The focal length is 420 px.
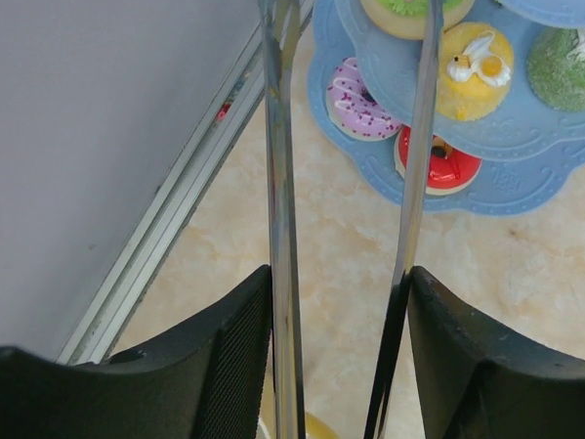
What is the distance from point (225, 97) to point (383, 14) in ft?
0.67

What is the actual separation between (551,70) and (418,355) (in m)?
0.20

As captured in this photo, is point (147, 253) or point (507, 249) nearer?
point (507, 249)

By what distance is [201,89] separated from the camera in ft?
1.32

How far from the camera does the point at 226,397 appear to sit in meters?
0.08

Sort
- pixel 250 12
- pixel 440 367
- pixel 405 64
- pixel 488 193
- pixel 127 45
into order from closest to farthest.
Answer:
pixel 440 367 < pixel 405 64 < pixel 127 45 < pixel 488 193 < pixel 250 12

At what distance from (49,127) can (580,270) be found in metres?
0.40

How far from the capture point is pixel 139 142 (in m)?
0.37

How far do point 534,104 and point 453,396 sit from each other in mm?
222

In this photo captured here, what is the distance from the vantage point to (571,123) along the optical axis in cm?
23.5

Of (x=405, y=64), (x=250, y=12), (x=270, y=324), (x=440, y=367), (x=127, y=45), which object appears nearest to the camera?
(x=440, y=367)

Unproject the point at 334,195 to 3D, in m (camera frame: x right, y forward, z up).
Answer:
(0.036, 0.353, 0.020)

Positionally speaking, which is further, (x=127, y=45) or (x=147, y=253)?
(x=147, y=253)

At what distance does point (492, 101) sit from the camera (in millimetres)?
231

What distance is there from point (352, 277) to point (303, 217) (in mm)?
64

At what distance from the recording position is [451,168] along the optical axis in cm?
30.4

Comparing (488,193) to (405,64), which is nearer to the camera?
(405,64)

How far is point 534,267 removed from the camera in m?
0.32

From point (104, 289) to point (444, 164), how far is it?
12.64 inches

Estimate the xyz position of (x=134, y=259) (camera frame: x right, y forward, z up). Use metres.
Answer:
(-0.139, 0.393, -0.036)

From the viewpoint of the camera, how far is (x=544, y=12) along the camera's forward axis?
5.56 inches

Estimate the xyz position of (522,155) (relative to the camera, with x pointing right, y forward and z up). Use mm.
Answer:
(136, 236, 38)

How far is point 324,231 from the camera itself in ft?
1.15
